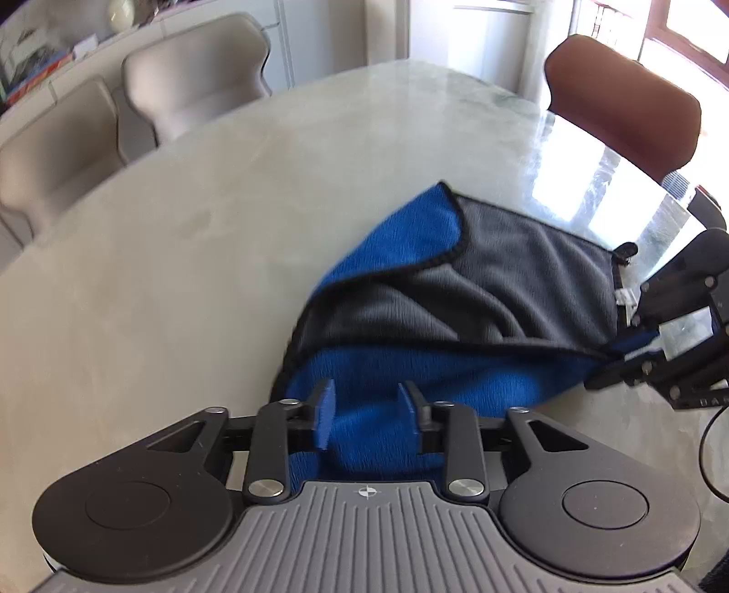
[request] How far does pixel column 120, row 432 sit from pixel column 255, row 122?
A. 44 cm
B. 25 cm
[reply] A. 44 cm
[request] Is pixel column 120, row 432 in excess of 9 cm from the lens?
A. No
B. Yes
[reply] B. Yes
[request] pixel column 255, row 122 or pixel column 545, row 237 nearer to camera
A. pixel column 255, row 122
B. pixel column 545, row 237
[reply] B. pixel column 545, row 237
[request] Work out how far pixel column 386, row 96 is from pixel column 382, row 44.
A. 101 cm
B. 146 cm
[reply] A. 101 cm
[request] For this photo, is pixel column 407, row 538 or pixel column 382, row 44 closer to the camera?
A. pixel column 382, row 44
B. pixel column 407, row 538
[reply] B. pixel column 407, row 538
[request] Work out which of pixel column 562, row 455 and pixel column 386, row 96 is closer to the camera.
A. pixel column 386, row 96
B. pixel column 562, row 455
[reply] B. pixel column 562, row 455
[request] How far off is pixel column 562, row 455 from pixel column 545, row 237?
A. 96 cm
B. 50 cm
C. 13 cm
D. 26 cm
[reply] D. 26 cm
